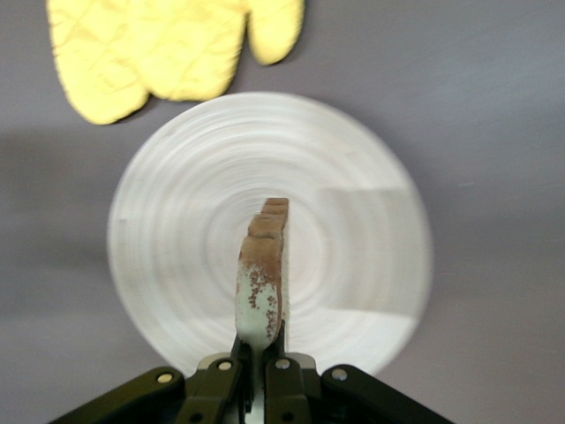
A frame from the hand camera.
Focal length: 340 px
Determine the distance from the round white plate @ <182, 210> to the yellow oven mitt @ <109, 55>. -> Measured in 3D, the distance from the round white plate @ <182, 210> to the yellow oven mitt @ <109, 55> is 0.162 m.
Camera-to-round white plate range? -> In this image, the depth of the round white plate is roughly 0.338 m.
